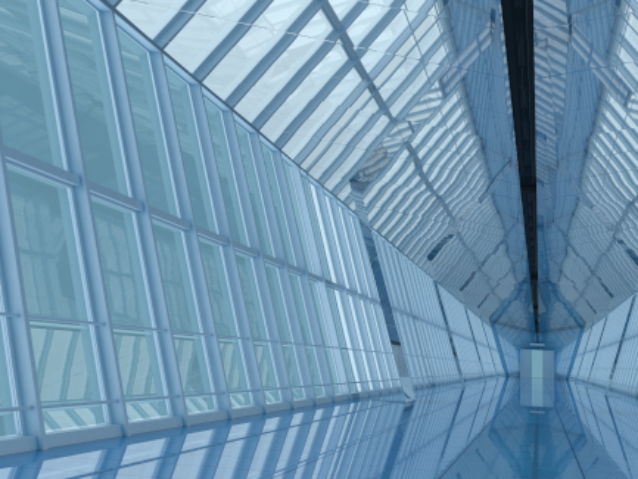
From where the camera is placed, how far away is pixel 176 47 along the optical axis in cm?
1579

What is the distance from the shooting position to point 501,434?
1564 cm

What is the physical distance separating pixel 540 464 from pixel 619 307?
53113 mm

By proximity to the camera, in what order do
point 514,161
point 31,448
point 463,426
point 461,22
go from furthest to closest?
point 514,161, point 463,426, point 461,22, point 31,448

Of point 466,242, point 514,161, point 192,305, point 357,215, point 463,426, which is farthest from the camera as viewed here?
point 466,242

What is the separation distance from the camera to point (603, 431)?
17877 millimetres

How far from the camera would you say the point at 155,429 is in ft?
41.7

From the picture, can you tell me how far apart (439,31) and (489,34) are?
1.82ft

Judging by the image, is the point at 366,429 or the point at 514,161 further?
the point at 514,161

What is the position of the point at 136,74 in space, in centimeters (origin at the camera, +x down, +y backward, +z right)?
(-443, -3366, -494)

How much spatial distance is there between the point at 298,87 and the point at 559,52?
5414 mm

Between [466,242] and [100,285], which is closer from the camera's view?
[100,285]

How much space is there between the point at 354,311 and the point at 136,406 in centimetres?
522

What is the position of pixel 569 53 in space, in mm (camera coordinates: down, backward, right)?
(-1756, -11828, 2395)

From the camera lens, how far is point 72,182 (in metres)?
11.8

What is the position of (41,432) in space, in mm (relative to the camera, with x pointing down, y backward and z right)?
(1358, -9760, -2036)

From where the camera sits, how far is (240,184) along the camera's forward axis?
20037mm

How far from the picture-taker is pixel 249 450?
10869 millimetres

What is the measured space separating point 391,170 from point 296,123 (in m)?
3.47

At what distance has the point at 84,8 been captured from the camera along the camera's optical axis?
35.8m

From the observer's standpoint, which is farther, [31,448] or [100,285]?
[100,285]

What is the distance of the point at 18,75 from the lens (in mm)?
34837

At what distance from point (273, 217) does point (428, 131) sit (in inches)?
202
